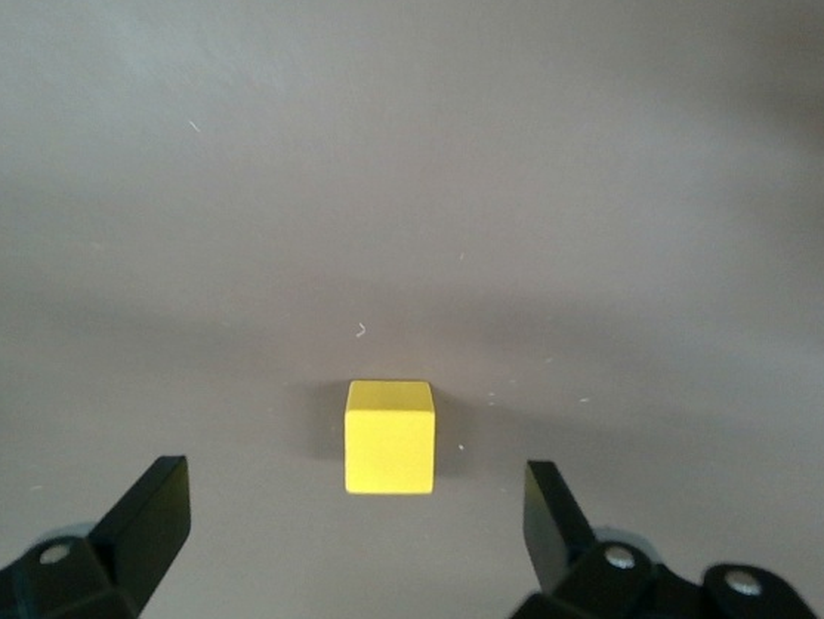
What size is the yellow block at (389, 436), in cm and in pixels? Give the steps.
Real size ≈ 6.5 cm
Opposite edges: (389, 381), (389, 493)
Apparent size = 493 - 381 = 112 px
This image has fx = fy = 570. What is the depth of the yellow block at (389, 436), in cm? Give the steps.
Depth = focal length * real size / apparent size = 570 * 6.5 / 112 = 33.1 cm
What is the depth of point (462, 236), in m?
0.346
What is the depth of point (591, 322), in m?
0.354
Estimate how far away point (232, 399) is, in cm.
36.6
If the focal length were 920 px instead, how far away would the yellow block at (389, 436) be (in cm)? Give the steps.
Depth = focal length * real size / apparent size = 920 * 6.5 / 112 = 53.4 cm
